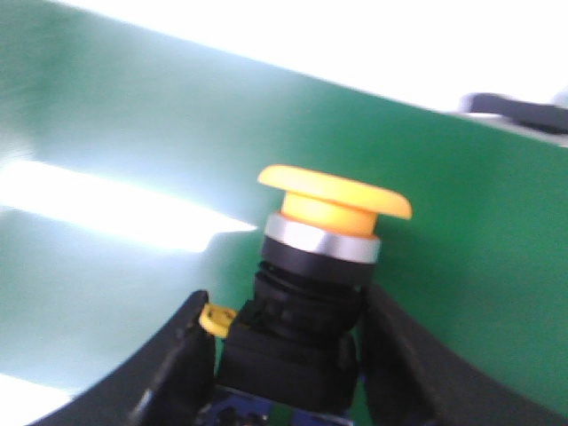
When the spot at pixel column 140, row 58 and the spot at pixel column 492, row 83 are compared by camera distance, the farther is the spot at pixel column 492, row 83.
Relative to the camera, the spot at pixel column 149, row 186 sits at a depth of 182mm.
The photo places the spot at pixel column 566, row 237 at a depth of 192mm.
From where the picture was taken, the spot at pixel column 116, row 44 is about 186mm away.
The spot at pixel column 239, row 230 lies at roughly 183mm from the camera.
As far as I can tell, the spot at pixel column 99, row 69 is 184mm from the camera.
